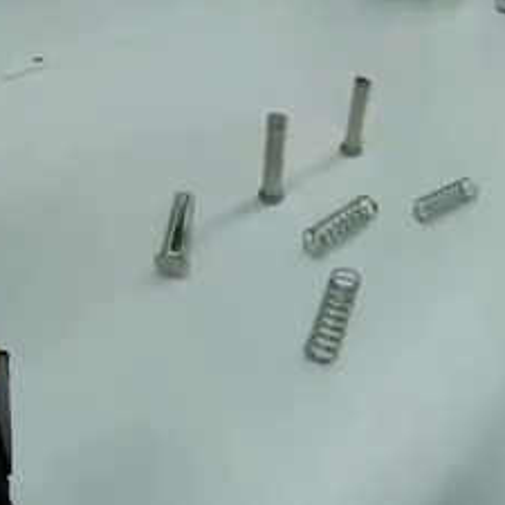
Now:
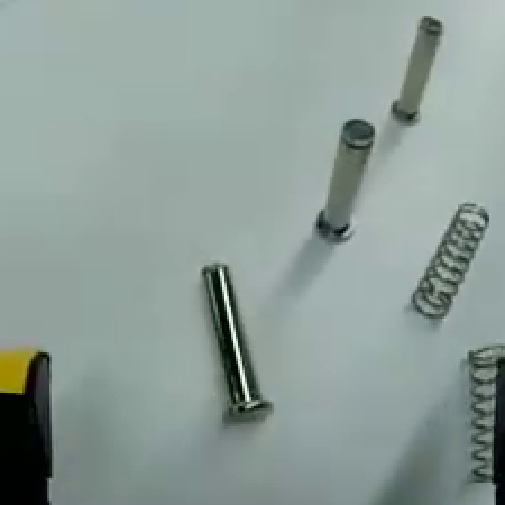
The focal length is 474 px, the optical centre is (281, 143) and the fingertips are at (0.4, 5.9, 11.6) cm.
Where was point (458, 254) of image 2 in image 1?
[344, 227]
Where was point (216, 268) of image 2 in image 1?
[185, 194]
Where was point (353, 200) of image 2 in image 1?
[278, 171]
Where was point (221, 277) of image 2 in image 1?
[186, 199]
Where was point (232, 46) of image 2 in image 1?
[250, 100]
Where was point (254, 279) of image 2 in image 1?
[206, 211]
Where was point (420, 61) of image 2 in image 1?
[357, 108]
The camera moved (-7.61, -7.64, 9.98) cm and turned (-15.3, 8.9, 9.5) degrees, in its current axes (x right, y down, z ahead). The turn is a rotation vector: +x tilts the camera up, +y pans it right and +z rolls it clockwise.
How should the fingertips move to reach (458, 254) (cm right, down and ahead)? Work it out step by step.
Same point in image 1: (344, 227)
Lens distortion: large, but it mostly cancels out here
With the camera's turn undone = (344, 227) rotated by (15.3, -8.9, -9.5) degrees = (272, 94)
Parallax in x = 272 − 458 = -186 px
Pixels from centre = 272 − 281 = -9 px
Depth = (focal length × move right − pixels from centre × move ahead) / parallax = (474 × (-7.61) − (-9) × 9.98) / (-186) = (-3607.14 − (-89.82)) / (-186) = -3517.32 / (-186) = 18.9 cm
Right of the camera ≈ 7.6 cm
Down from the camera ≈ 4.8 cm
From the fingertips = (right, down, depth) − fingertips = (7.6, 4.8, 18.9) − (0.4, 5.9, 11.6) = (7.2, -1.1, 7.3) cm
If I closed now, would that point be between the fingertips? no
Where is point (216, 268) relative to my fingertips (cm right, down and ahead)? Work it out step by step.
Same point in image 1: (185, 194)
Lens distortion: small
With the camera's turn undone = (185, 194) rotated by (15.3, -8.9, -9.5) degrees = (104, 89)
Parallax in y = 89 − 268 = -179 px
Pixels from centre = 89 − 143 = -54 px
Depth = (focal length × move down − pixels from centre × move ahead) / parallax = (474 × (-7.64) − (-54) × 9.98) / (-179) = (-3621.36 − (-538.92)) / (-179) = -3082.44 / (-179) = 17.2 cm
Right of the camera ≈ -2.4 cm
Down from the camera ≈ 4.7 cm
From the fingertips = (right, down, depth) − fingertips = (-2.4, 4.7, 17.2) − (0.4, 5.9, 11.6) = (-2.8, -1.2, 5.6) cm
If I closed now, would that point be between the fingertips? no
